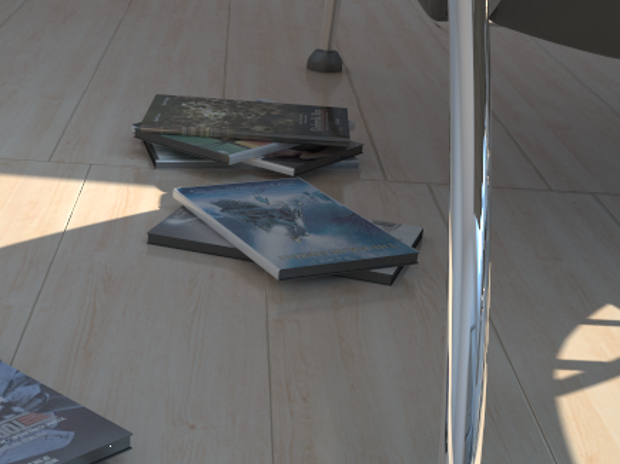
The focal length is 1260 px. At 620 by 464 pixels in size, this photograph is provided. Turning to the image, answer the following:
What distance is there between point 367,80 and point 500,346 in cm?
127

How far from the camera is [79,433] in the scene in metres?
1.04

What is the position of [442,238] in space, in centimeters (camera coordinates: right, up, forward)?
(17, -1, 166)

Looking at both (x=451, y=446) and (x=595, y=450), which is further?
(x=595, y=450)

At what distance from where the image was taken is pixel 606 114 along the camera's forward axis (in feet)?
7.90

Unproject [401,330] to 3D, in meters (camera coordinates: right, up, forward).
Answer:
(0.10, -0.11, 1.36)

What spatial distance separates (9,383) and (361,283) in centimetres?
50

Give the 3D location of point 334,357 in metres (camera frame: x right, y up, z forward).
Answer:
(0.02, -0.13, 1.28)

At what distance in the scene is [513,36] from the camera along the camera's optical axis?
314 centimetres

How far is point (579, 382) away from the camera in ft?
4.18

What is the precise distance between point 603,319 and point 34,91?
1.21m

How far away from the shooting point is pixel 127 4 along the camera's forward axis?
124 inches

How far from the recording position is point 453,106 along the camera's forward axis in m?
1.01

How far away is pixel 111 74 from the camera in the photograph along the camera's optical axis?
95.2 inches

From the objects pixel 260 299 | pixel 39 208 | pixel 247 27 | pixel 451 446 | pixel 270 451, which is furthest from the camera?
pixel 247 27

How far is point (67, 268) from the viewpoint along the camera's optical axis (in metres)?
1.46

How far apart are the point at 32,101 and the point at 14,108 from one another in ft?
0.19

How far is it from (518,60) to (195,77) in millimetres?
802

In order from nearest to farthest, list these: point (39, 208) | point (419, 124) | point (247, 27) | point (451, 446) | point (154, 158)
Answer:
point (451, 446) < point (39, 208) < point (154, 158) < point (419, 124) < point (247, 27)

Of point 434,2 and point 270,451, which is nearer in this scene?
point 270,451

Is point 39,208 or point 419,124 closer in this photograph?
point 39,208

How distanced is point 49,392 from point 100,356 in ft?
0.47

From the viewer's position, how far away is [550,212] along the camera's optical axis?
5.90 ft
